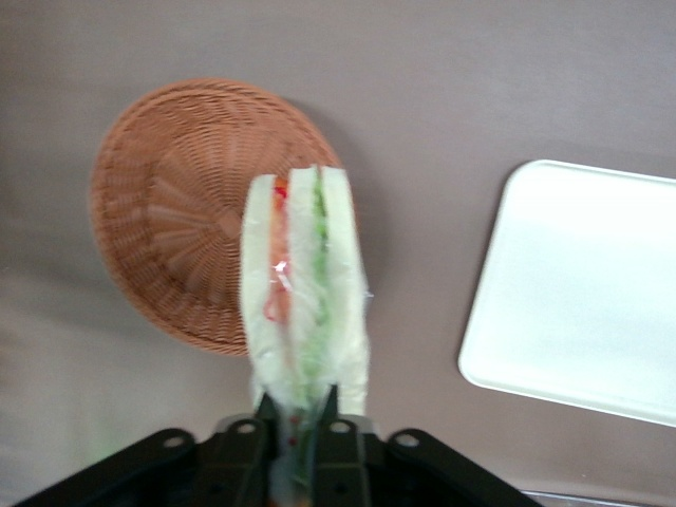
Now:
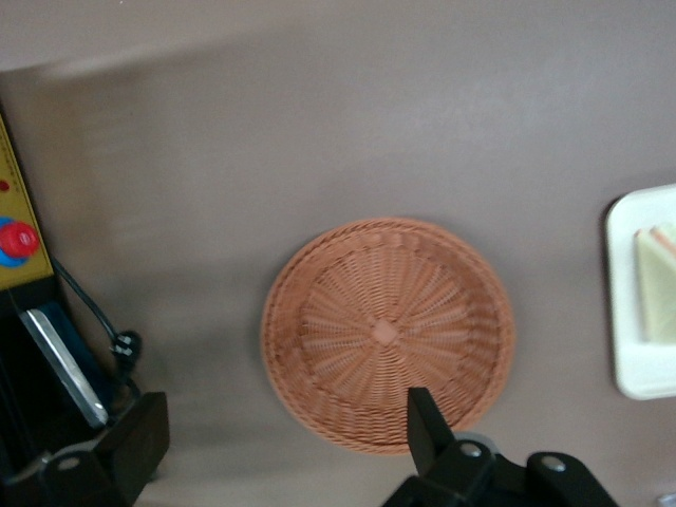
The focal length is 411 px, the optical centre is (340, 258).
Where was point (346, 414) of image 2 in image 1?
[171, 295]
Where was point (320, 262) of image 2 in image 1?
[178, 116]
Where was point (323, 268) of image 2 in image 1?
[184, 129]
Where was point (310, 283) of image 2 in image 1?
[165, 141]
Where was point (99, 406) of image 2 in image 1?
out of view
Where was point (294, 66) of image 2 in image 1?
out of view
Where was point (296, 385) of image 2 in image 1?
[123, 246]
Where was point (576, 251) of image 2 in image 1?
[463, 207]
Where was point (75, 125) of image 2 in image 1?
out of view
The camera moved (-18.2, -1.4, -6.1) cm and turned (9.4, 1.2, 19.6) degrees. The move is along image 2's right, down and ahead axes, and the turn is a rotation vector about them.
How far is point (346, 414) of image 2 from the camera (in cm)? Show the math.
In image 1: (171, 295)
Lens distortion: small
With the camera's turn undone = (171, 295) rotated by (-9.4, -1.2, -19.6) degrees = (189, 424)
Parallax in x = 189 - 346 = -157 px
Pixels from centre = 189 - 340 = -151 px
Depth = (focal length · move right - pixels from centre · move ahead) / parallax = (411 · (-18.2) - (-151) · (-6.1)) / (-157) = (-7480.2 - 921.1) / (-157) = -8401.3 / (-157) = 53.5 cm
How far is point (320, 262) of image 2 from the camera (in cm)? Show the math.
In image 1: (178, 116)
Lens distortion: small
With the camera's turn undone = (178, 116) rotated by (-9.4, -1.2, -19.6) degrees = (147, 247)
Parallax in x = 147 - 320 = -173 px
Pixels from centre = 147 - 340 = -193 px
Depth = (focal length · move right - pixels from centre · move ahead) / parallax = (411 · (-18.2) - (-193) · (-6.1)) / (-173) = (-7480.2 - 1177.3) / (-173) = -8657.5 / (-173) = 50.0 cm
